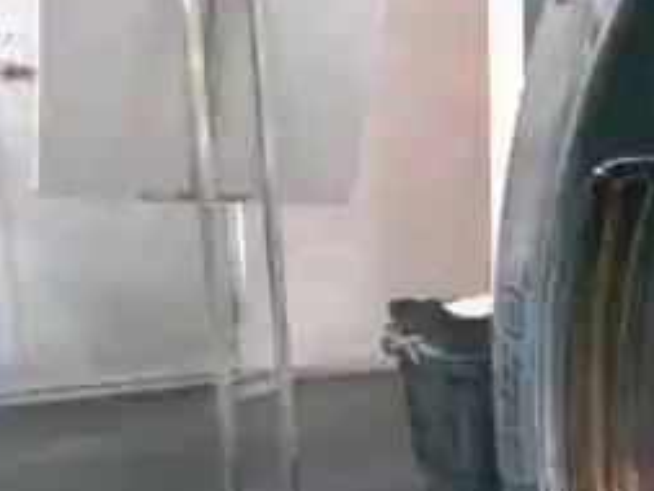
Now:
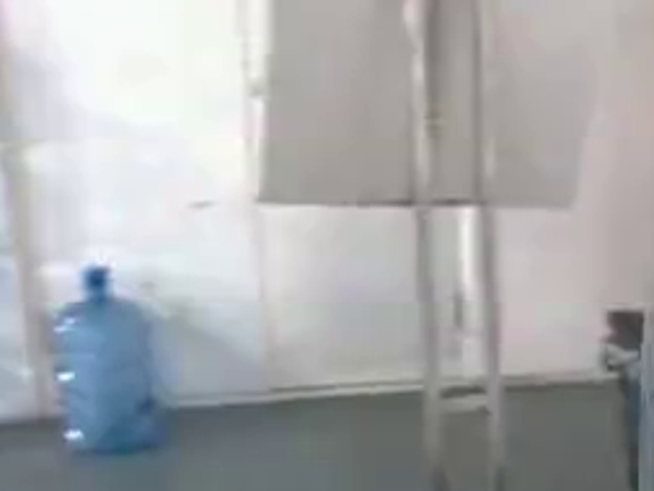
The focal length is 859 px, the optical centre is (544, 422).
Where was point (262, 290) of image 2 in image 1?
[13, 285]
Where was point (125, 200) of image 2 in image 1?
out of view
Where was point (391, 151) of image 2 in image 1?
[171, 147]
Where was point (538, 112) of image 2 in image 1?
[314, 114]
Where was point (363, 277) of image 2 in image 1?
[127, 271]
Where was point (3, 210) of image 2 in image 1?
out of view
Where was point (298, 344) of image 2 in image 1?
[58, 342]
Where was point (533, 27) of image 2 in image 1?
[306, 35]
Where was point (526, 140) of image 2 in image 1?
[303, 140]
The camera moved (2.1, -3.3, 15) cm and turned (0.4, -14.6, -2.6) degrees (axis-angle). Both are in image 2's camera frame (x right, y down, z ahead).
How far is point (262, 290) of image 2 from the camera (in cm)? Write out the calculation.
Same point in image 1: (13, 285)
Lens distortion: too large to triangulate
Depth ≈ 287.6 cm
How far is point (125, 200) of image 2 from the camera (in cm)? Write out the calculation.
Same point in image 1: out of view, so can't triangulate
Depth ≈ 268.5 cm
